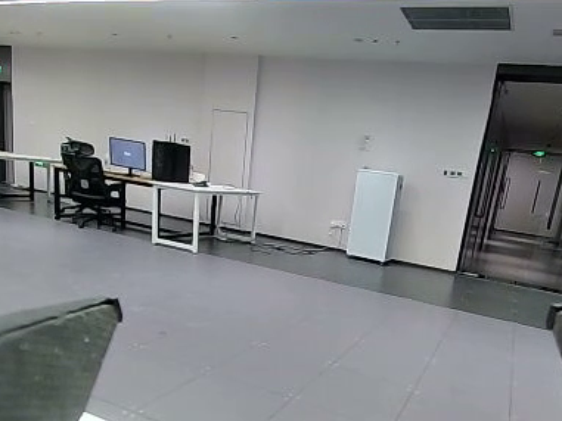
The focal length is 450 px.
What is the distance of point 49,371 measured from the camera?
77mm

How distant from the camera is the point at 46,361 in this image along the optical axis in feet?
0.250

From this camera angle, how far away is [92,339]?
0.294 feet

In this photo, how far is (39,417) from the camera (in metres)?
0.073

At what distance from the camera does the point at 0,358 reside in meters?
0.066

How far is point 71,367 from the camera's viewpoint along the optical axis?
83 mm
